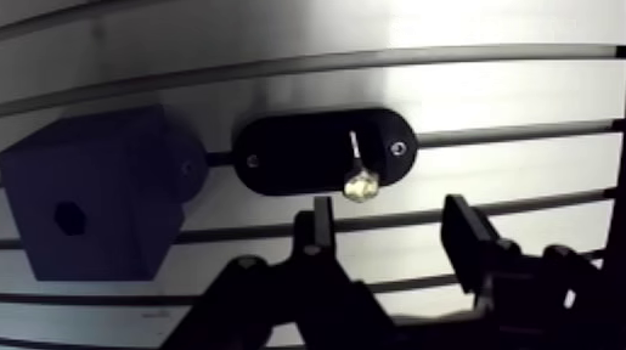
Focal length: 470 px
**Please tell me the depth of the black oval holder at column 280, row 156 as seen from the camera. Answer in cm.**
25.7

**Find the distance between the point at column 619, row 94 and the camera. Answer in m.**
0.254

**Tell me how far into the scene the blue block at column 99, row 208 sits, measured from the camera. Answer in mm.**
205

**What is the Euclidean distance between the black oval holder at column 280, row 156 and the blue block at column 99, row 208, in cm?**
10.2

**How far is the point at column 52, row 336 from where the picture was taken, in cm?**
32.3

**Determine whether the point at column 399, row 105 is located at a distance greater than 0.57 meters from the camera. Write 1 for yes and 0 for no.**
0

